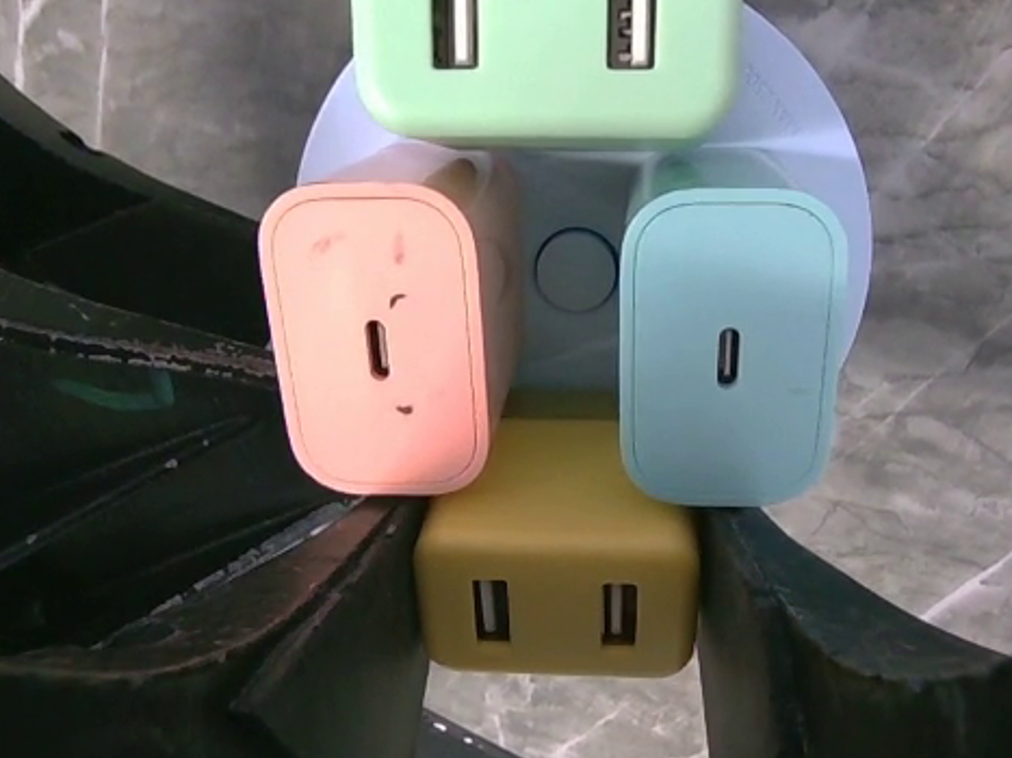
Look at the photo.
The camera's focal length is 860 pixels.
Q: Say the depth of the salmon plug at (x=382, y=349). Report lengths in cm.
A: Around 11.2 cm
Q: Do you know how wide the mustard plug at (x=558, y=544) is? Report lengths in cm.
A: Around 3.7 cm
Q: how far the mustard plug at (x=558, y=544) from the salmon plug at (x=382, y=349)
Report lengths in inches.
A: Around 1.4 in
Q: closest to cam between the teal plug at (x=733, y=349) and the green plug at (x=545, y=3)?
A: The green plug
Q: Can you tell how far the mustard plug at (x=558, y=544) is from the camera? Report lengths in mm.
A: Around 114 mm
